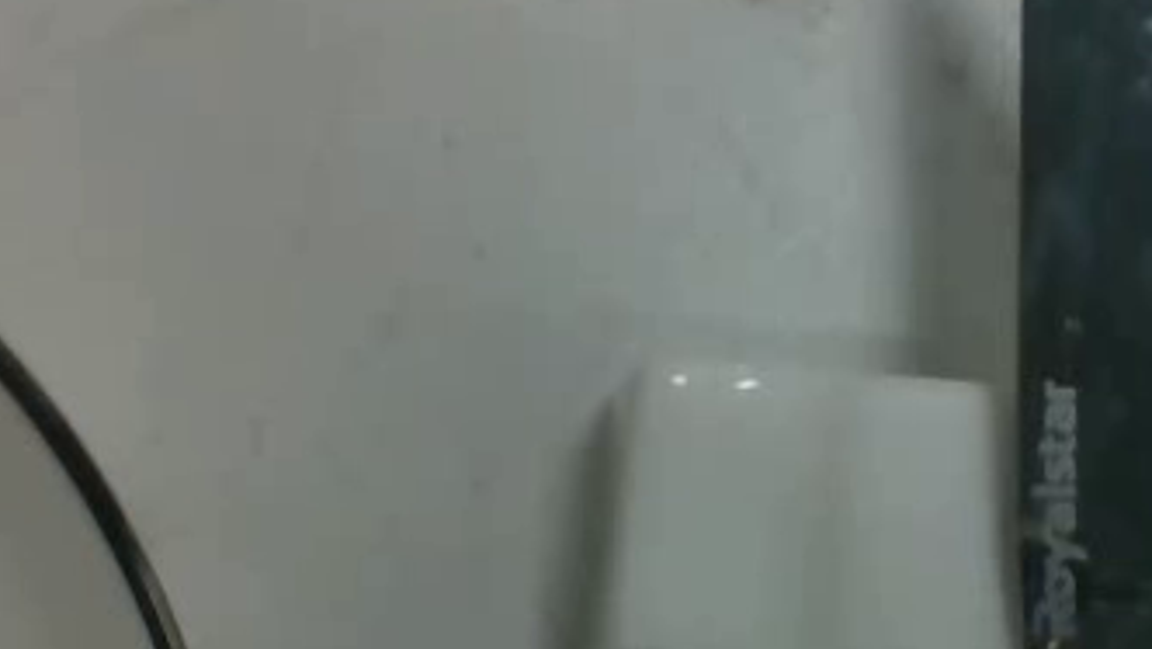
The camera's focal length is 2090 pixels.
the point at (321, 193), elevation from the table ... 0.0 centimetres.
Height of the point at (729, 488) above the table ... 1.5 centimetres.
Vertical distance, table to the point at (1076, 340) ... 2.3 centimetres.
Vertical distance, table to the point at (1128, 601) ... 2.0 centimetres.
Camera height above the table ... 20.5 centimetres.
